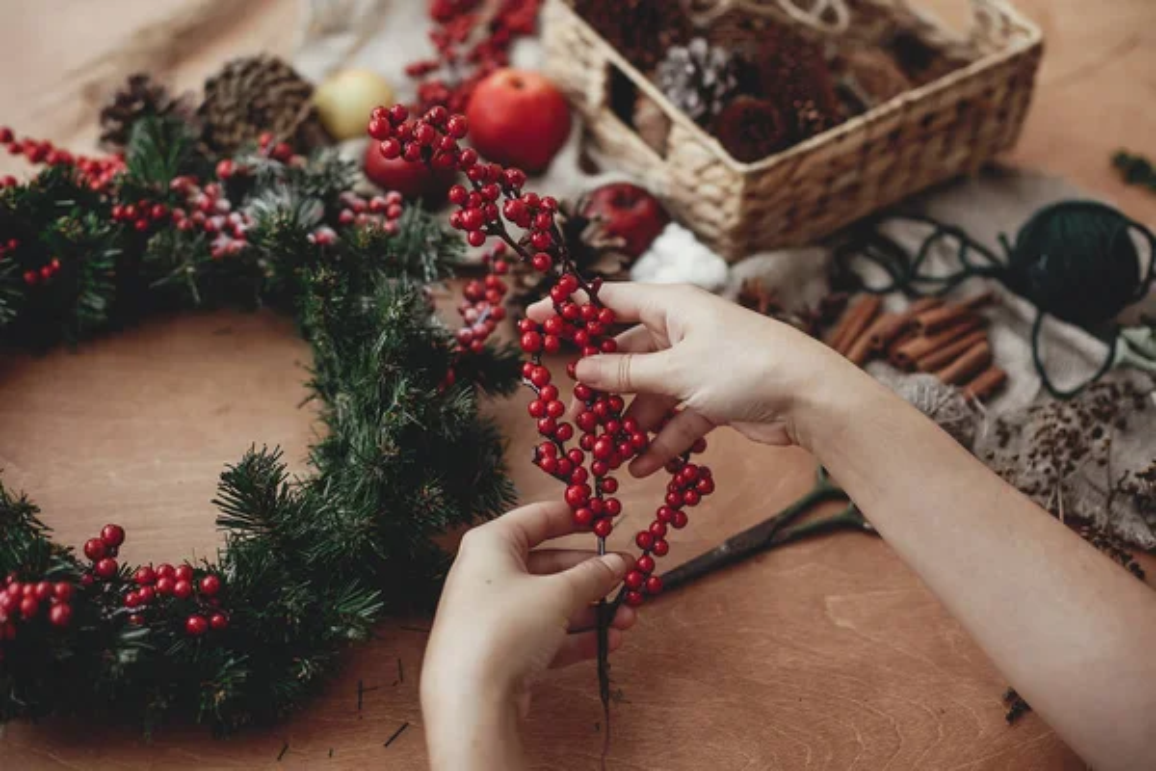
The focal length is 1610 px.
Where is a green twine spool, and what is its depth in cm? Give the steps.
Position in the image: (1079, 263)
Edges: (1008, 255), (1151, 268)
Size in the image = √((1151 − 1008)² + (268 − 255)²) = 144 px
True size ≈ 8.7 cm
Distance = focal length × true size / size in the image = 1610 × 8.7 / 144 = 97.3 cm
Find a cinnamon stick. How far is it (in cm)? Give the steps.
Position in the image: (931, 344)
Edges: (893, 363), (981, 319)
Size in the image = √((981 − 893)² + (363 − 319)²) = 98 px
True size ≈ 6.0 cm
Distance = focal length × true size / size in the image = 1610 × 6.0 / 98 = 98.6 cm
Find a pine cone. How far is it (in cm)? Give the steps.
Position in the image: (259, 106)
Edges: (203, 103), (313, 108)
Size in the image = √((313 − 203)² + (108 − 103)²) = 110 px
True size ≈ 6.9 cm
Distance = focal length × true size / size in the image = 1610 × 6.9 / 110 = 101.0 cm
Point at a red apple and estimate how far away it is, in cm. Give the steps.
Position in the image: (519, 120)
Edges: (478, 87), (557, 151)
Size in the image = √((557 − 478)² + (151 − 87)²) = 102 px
True size ≈ 6.6 cm
Distance = focal length × true size / size in the image = 1610 × 6.6 / 102 = 104.2 cm
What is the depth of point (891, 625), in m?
0.867
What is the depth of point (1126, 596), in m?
0.746
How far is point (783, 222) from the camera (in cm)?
101.2
